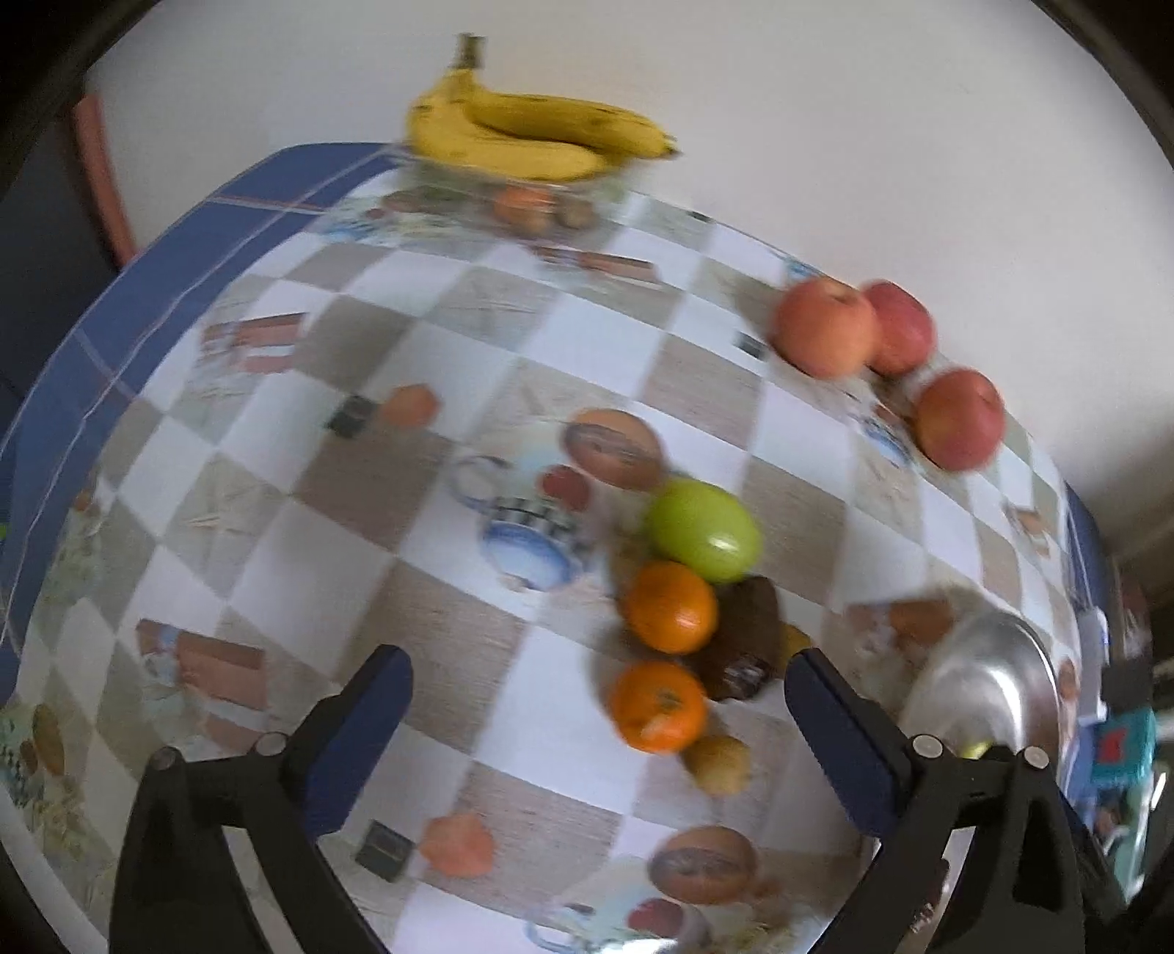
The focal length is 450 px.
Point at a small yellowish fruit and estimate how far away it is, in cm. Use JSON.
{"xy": [717, 764], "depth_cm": 14.8}
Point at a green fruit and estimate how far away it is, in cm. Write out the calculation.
Position in the image: (702, 529)
Endpoints: (686, 566), (724, 490)
Span in the image = √((724 − 686)² + (566 − 490)²) = 85 px
Physical span ≈ 3.4 cm
Distance = focal length × physical span / span in the image = 450 × 3.4 / 85 = 18.0 cm
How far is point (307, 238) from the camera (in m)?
0.246
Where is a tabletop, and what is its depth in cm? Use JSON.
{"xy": [412, 470], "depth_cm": 19.2}
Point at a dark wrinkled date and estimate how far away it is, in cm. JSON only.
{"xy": [742, 646], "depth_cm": 15.8}
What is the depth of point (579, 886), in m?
0.134
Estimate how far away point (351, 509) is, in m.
0.180
